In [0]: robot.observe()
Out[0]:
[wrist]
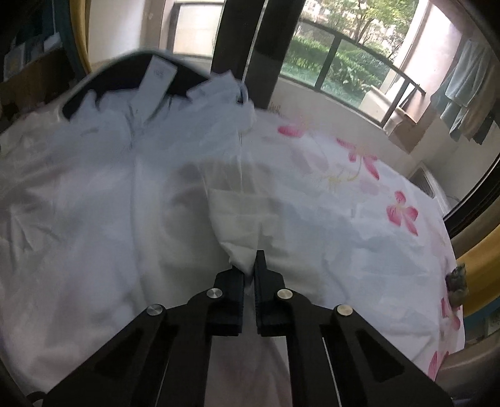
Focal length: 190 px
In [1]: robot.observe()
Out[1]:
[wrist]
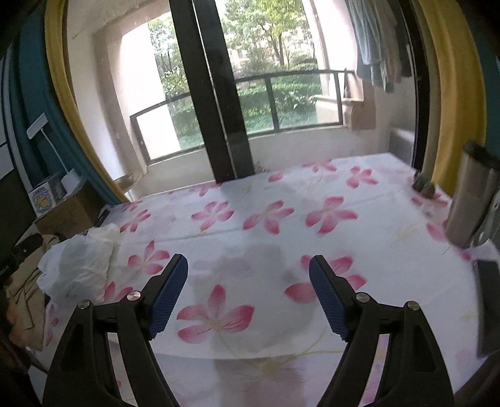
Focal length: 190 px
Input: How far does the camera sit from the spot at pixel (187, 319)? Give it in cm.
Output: Around 22.2 centimetres.
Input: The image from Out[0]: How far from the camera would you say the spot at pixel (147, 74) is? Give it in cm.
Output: Around 18.8 centimetres.
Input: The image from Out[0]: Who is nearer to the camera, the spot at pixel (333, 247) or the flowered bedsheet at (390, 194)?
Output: The spot at pixel (333, 247).
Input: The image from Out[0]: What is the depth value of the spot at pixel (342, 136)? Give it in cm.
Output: Around 152.2 centimetres.
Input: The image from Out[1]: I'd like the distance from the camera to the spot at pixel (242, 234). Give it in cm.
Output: Around 34.7 centimetres.
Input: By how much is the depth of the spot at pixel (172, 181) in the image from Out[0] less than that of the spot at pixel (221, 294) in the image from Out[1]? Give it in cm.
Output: 8.7 centimetres.
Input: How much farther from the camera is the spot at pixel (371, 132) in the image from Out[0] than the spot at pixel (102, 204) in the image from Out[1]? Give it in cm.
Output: 78.3 centimetres.
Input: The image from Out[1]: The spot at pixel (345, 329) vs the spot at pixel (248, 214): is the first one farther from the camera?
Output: No.
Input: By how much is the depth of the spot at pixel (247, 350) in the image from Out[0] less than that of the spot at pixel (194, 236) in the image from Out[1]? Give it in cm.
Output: 27.6 centimetres.
